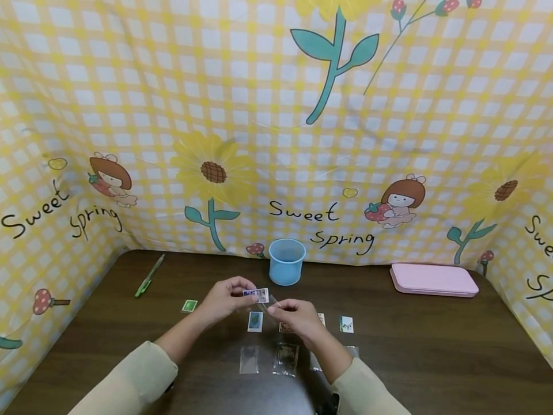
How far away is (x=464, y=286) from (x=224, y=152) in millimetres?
682

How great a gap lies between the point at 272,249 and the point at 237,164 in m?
0.29

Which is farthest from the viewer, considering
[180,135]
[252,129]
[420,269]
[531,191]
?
[420,269]

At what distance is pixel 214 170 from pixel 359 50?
1.151ft

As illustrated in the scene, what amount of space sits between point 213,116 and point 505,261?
2.619ft

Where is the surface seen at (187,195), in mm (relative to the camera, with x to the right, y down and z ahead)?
(-203, -31, 649)

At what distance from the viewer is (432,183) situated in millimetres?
578

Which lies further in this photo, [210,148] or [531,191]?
[531,191]

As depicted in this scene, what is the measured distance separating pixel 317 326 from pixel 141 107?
536 mm

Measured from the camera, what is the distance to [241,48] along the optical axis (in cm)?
42.1

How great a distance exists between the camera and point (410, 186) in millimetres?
591

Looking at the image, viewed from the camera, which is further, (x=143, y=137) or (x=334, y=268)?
(x=334, y=268)

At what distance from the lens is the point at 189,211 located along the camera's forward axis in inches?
26.42

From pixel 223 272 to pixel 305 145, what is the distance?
425 mm

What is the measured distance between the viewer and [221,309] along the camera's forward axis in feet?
1.59

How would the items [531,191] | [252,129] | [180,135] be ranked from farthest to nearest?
[531,191], [180,135], [252,129]

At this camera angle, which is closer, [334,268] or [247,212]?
[247,212]

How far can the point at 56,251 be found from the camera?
59.6cm

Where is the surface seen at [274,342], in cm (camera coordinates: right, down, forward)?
(-0.3, 31.1, 58.4)

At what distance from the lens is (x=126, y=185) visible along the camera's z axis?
1.975 feet

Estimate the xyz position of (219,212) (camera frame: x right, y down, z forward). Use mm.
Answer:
(-137, 15, 682)

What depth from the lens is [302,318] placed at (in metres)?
0.49

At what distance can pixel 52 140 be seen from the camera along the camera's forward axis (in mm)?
589
